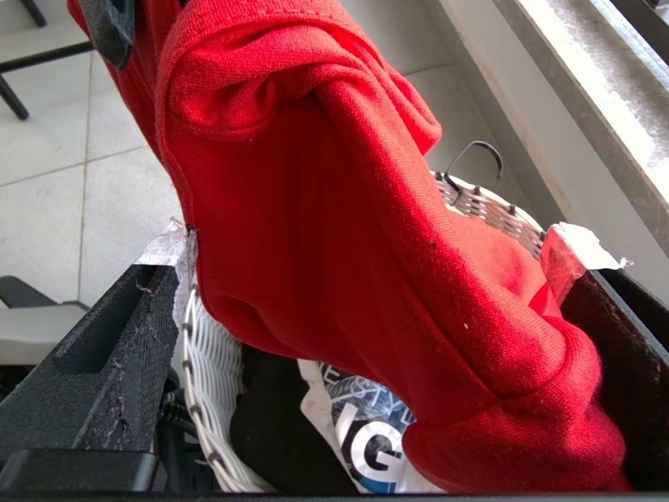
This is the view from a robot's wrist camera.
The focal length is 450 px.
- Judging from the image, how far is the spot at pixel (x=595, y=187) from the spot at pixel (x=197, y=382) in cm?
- 54.9 cm
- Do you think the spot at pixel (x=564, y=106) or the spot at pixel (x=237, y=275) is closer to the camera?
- the spot at pixel (x=237, y=275)
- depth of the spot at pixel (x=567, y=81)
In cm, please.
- 58.0 cm
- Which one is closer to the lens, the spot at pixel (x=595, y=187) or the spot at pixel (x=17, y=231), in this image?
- the spot at pixel (x=595, y=187)
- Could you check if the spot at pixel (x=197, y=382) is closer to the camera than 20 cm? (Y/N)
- N
